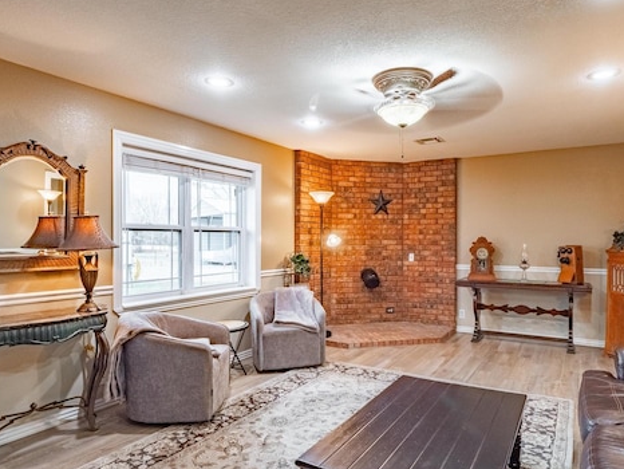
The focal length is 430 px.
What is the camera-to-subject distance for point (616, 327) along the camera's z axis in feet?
14.8

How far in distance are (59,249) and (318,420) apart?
2103 millimetres

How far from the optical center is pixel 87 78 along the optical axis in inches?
127

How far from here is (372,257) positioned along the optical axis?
6347 millimetres

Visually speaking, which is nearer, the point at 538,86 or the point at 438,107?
the point at 538,86

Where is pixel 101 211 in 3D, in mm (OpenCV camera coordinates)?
(-1676, -184, 3506)

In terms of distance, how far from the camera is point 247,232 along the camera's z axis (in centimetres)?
501

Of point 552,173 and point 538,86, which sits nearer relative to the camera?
point 538,86

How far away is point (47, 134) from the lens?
3154 mm

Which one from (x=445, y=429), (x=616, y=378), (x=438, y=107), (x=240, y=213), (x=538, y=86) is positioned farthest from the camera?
(x=240, y=213)

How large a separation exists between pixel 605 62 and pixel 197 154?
3416 millimetres

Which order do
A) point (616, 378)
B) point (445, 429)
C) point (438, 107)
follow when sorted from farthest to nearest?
point (438, 107) → point (616, 378) → point (445, 429)

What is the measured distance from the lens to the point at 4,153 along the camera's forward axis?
9.51 ft

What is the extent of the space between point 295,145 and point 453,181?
2.33m

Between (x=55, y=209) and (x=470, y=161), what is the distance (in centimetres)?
501

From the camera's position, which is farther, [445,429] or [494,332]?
[494,332]

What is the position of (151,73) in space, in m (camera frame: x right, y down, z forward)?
(-1.12, -1.13, 3.10)

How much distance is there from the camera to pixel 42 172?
3107 mm

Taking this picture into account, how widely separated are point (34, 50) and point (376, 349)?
4.22 m

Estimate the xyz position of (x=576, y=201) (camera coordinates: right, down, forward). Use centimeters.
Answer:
(332, -41, 523)

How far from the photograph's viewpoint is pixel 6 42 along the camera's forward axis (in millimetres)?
2670

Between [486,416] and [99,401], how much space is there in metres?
2.82

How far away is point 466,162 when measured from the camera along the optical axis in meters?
5.98
